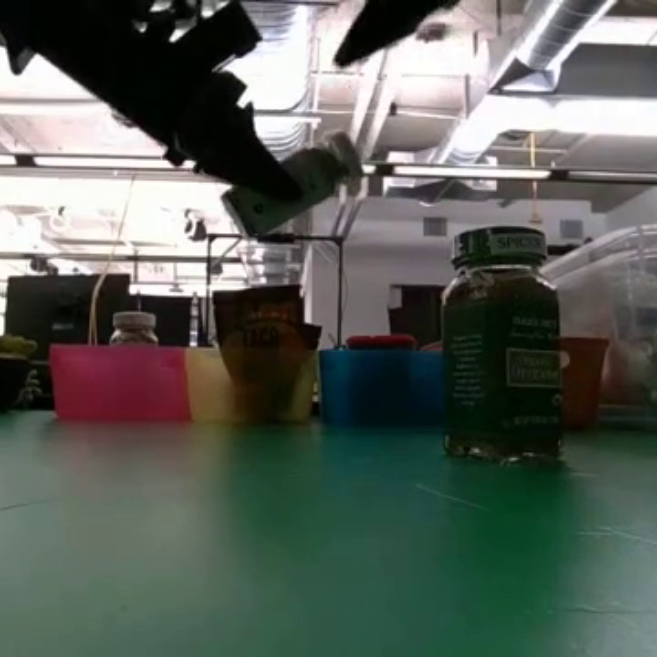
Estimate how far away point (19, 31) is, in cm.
38.2
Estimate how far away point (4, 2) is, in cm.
39.6
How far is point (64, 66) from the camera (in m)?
0.403
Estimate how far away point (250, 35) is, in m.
0.412
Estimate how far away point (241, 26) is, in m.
0.409
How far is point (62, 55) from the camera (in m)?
0.395
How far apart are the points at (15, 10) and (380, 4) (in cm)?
24.8
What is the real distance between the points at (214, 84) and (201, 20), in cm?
8.5
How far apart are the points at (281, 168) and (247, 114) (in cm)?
5.2
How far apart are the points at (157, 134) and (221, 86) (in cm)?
9.3
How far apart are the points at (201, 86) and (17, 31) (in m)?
0.135
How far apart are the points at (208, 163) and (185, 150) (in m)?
0.040
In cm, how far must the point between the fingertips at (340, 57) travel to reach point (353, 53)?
3.9
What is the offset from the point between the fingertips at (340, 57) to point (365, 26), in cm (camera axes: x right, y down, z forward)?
1.4, 0.0, -4.5
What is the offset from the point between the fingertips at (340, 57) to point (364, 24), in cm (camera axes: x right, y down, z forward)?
1.2, -0.1, -4.6
